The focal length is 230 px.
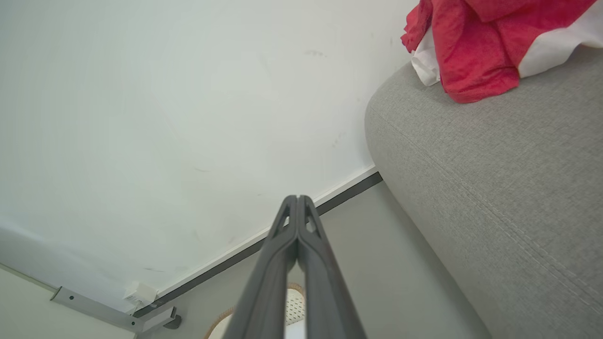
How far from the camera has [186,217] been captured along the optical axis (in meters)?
0.744

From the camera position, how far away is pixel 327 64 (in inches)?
20.89

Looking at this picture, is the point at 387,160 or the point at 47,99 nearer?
the point at 387,160

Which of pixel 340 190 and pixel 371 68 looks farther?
pixel 340 190

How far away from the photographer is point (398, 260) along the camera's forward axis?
54.2 centimetres

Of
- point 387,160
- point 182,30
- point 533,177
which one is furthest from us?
point 182,30

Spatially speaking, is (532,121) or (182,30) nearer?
(532,121)

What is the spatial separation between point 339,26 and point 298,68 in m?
0.123

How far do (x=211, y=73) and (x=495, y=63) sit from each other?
1.684ft

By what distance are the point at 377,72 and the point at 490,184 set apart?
1.466 ft

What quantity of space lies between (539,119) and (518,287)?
14.4 cm

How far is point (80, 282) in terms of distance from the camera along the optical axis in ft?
2.851

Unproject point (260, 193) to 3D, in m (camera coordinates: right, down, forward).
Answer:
(-0.124, 0.019, 0.722)

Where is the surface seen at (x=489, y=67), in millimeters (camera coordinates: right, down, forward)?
(190, -121, 222)

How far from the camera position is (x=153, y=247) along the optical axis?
804mm

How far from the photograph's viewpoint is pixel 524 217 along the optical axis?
0.172 meters

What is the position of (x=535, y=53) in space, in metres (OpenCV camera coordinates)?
(0.209, -0.119, 0.188)

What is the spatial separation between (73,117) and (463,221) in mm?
803

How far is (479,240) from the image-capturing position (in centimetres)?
20.5

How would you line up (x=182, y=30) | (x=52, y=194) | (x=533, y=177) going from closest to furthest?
(x=533, y=177) → (x=182, y=30) → (x=52, y=194)

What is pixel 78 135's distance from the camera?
1.834ft

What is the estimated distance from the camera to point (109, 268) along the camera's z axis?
84.0 cm

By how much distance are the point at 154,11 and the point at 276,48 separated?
0.819ft
